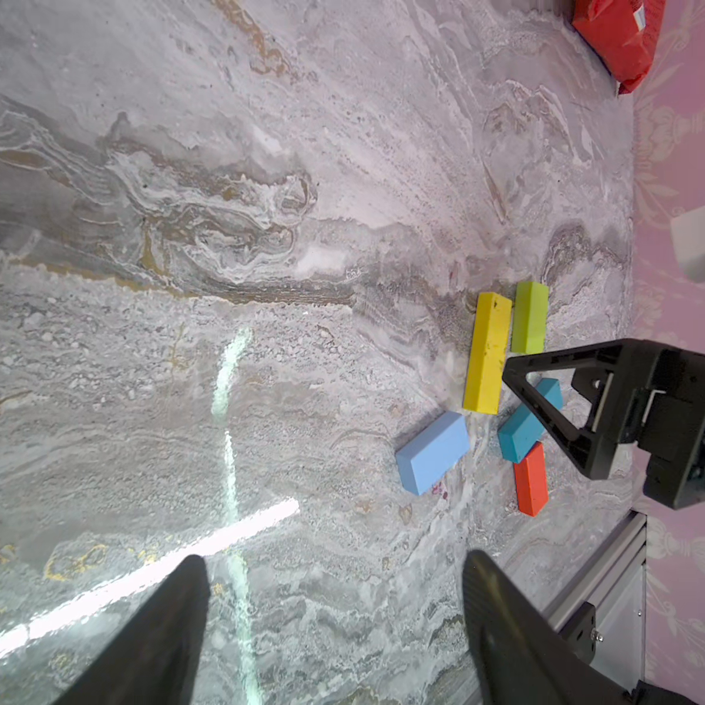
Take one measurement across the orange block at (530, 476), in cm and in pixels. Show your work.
Real size ≈ 6.0 cm
Edges: (528, 453), (534, 516)
Apparent size = √((534 − 528)² + (516 − 453)²) = 63 px
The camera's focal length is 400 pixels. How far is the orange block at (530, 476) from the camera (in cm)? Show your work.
Depth = focal length × real size / apparent size = 400 × 6.0 / 63 = 38.1 cm
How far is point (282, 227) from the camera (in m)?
0.213
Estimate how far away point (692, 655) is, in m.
0.605
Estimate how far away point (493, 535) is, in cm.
35.7
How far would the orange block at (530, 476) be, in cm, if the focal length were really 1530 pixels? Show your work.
Depth = focal length × real size / apparent size = 1530 × 6.0 / 63 = 145.7 cm
